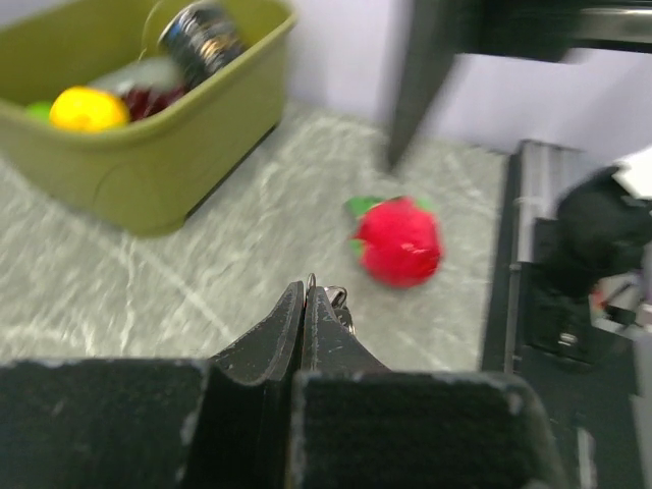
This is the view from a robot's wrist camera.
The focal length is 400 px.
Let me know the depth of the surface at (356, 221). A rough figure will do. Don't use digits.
Fifty-two centimetres

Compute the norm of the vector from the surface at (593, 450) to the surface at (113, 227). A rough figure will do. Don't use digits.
Fifty-six centimetres

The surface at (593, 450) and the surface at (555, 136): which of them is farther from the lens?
The surface at (555, 136)

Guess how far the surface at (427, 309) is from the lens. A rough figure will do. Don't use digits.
Forty-five centimetres

